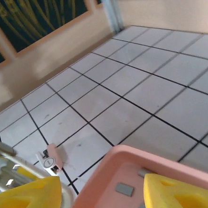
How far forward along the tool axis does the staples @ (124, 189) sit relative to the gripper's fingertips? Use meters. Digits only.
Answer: 0.13
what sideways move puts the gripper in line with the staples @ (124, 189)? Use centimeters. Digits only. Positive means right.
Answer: +4
